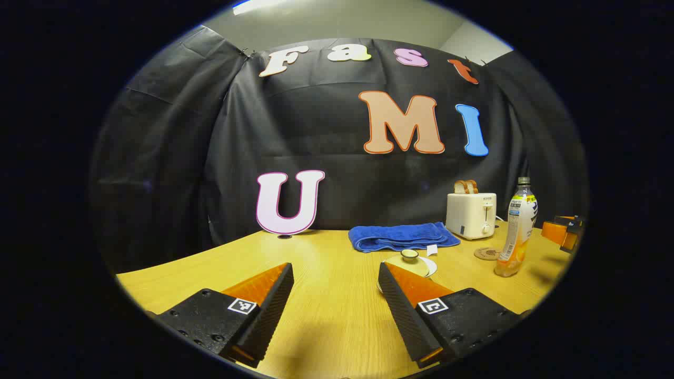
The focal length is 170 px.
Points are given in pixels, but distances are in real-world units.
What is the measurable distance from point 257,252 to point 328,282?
0.263 metres

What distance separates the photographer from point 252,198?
79.9 centimetres

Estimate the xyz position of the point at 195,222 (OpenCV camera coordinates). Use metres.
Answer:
(-0.858, 0.211, 0.737)

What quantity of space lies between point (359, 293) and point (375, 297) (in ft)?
0.097

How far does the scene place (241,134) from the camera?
80.8cm

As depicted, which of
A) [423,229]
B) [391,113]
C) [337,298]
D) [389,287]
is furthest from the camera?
[391,113]

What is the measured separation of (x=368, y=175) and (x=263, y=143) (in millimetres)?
572

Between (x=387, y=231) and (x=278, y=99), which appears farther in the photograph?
(x=278, y=99)

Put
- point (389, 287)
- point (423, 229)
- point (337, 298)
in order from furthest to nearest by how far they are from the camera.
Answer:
point (423, 229), point (337, 298), point (389, 287)

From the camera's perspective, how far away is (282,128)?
767 mm

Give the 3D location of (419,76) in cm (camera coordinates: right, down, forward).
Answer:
(48.8, -77.6, 67.7)

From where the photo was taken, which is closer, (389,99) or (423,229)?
(423,229)

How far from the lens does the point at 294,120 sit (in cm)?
74.5

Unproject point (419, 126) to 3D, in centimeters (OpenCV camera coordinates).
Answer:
(39.1, -35.5, 67.8)

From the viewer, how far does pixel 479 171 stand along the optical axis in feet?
2.135

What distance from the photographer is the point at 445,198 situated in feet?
2.235

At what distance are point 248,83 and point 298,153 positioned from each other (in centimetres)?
76.5

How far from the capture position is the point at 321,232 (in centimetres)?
69.3

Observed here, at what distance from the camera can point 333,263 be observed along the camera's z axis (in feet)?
1.252

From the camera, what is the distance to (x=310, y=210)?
682mm

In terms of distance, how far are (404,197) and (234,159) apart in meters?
0.909

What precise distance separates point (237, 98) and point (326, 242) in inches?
44.35

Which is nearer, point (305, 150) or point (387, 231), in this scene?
point (387, 231)
